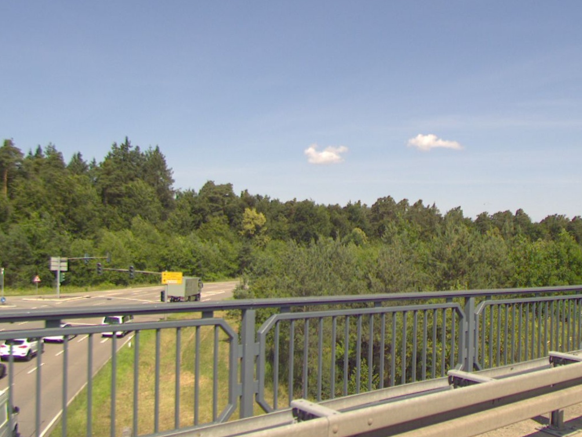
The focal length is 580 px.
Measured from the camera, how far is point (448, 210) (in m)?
40.4

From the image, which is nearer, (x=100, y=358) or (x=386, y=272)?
(x=386, y=272)

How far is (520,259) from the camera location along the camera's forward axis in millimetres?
45218

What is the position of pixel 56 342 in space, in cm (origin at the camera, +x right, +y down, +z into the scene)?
(-1953, 1000, 4906)

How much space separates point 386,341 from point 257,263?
50.7 meters

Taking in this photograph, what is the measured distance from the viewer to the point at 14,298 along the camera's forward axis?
260ft

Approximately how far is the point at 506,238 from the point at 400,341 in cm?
3470

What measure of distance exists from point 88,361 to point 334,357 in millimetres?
18121

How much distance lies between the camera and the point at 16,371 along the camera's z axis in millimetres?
38589

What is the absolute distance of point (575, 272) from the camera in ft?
170

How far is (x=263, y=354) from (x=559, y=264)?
28518mm

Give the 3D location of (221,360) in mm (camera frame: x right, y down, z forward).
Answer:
(-5562, 11018, 46289)

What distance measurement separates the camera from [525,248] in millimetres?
43970

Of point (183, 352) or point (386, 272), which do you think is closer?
point (386, 272)

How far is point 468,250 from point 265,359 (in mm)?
17083

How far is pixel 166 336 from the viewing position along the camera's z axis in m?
57.3

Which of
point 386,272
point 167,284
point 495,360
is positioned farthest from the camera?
point 167,284

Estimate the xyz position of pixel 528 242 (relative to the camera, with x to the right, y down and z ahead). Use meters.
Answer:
(18.64, 1.77, 43.76)

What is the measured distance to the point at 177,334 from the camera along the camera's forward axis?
60.0 m

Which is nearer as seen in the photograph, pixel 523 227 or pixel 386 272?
pixel 386 272

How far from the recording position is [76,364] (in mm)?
41340

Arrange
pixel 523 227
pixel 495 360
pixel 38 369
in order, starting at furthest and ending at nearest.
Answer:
pixel 523 227 → pixel 38 369 → pixel 495 360

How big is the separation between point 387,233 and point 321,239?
16.9ft
